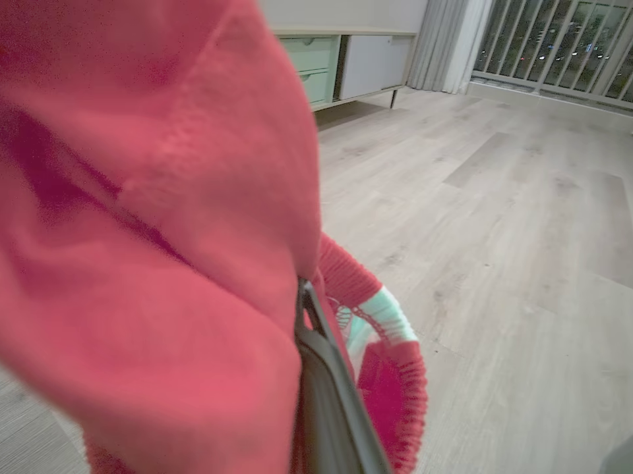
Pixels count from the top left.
So how far away from us is pixel (314,78) in this picture in m? Digits only.

1.73

Please tell me whether pixel (533,293) or pixel (506,112) is farther from the camera.

pixel (506,112)

Do you think pixel (627,399) or pixel (541,131) is closer to the camera?

pixel (627,399)

distance from camera to pixel (452,105) in m? Digits only.

3.18

